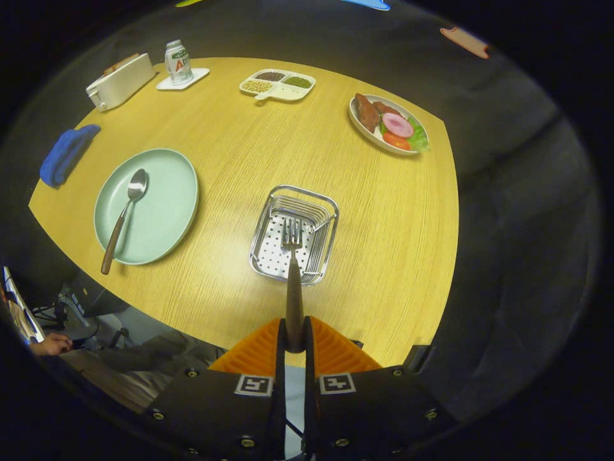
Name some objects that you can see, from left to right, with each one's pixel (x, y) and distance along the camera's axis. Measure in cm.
spoon with brown handle: [137, 185]; 27.4 cm
light green plate: [155, 224]; 27.6 cm
white divided tray: [279, 90]; 35.0 cm
metal wire basket: [318, 214]; 26.8 cm
plate of food: [384, 121]; 34.1 cm

